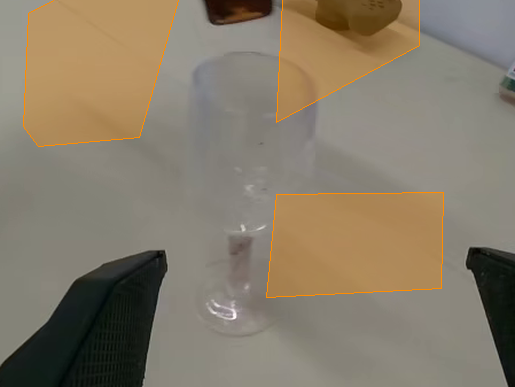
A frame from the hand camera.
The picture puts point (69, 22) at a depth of 61.2 cm.
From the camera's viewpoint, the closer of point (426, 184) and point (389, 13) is point (426, 184).
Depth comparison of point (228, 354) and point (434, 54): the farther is point (434, 54).
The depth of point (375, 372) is 28.5 cm.
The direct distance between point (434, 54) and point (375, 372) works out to 50.9 cm.
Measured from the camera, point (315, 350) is 29.5 cm away.
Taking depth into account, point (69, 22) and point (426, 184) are 49.4 cm apart.
